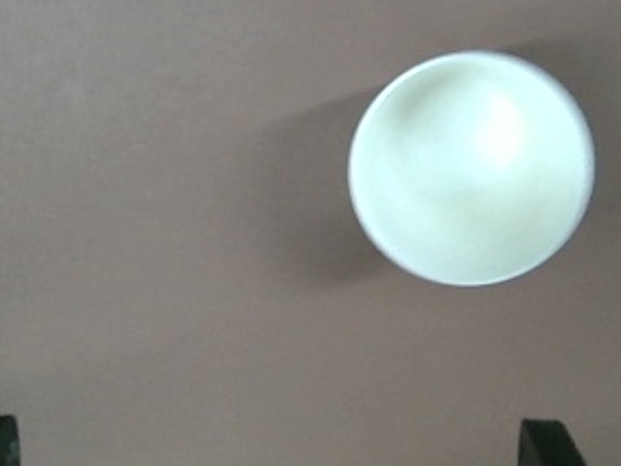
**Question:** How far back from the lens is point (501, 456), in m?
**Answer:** 0.39 m.

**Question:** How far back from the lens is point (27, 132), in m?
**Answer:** 0.37 m.

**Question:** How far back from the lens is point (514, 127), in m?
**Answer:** 0.34 m.

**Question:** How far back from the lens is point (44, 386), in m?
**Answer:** 0.39 m.

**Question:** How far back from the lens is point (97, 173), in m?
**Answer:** 0.37 m.

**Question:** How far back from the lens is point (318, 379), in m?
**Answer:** 0.39 m.

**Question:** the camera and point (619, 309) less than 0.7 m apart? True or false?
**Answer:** True.

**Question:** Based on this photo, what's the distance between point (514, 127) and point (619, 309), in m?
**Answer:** 0.09 m.

